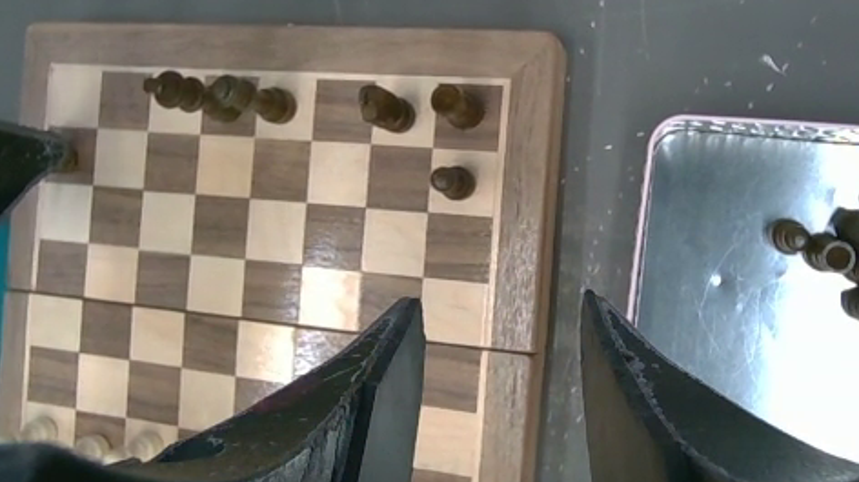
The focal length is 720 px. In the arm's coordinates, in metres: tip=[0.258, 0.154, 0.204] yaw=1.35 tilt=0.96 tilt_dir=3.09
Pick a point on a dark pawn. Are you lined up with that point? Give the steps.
Dark pawn: at (381, 108)
Where the gripper would land if lowered vertically: (600, 284)
Error right in the image ~ -0.084 m
Error up in the image ~ 0.073 m
Image right, in the arm's axes = (cos(yaw), sin(yaw)) = (cos(1.35), sin(1.35)) = (0.219, 0.976)
Image up, in the arm's axes = (-sin(yaw), cos(yaw)) = (-0.976, 0.219)
Move = error right * image right + error up * image up = -0.084 * (0.219, 0.976) + 0.073 * (-0.976, 0.219) = (-0.090, -0.066) m
Target = tip + move = (0.258, 0.154) + (-0.090, -0.066) = (0.168, 0.088) m
Length of the move = sqrt((-0.090)**2 + (-0.066)**2) = 0.112 m
Lined up (within 0.02 m)? 0.112 >= 0.02, so no
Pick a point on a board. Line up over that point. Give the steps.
Board: at (206, 257)
Where the gripper would land if lowered vertically: (600, 284)
Error right in the image ~ -0.191 m
Error up in the image ~ 0.010 m
Image right, in the arm's axes = (cos(yaw), sin(yaw)) = (cos(1.35), sin(1.35)) = (0.219, 0.976)
Image up, in the arm's axes = (-sin(yaw), cos(yaw)) = (-0.976, 0.219)
Move = error right * image right + error up * image up = -0.191 * (0.219, 0.976) + 0.010 * (-0.976, 0.219) = (-0.052, -0.184) m
Target = tip + move = (0.258, 0.154) + (-0.052, -0.184) = (0.206, -0.030) m
Length of the move = sqrt((-0.052)**2 + (-0.184)**2) = 0.191 m
Lined up before the move (within 0.02 m)? 0.191 >= 0.02, so no
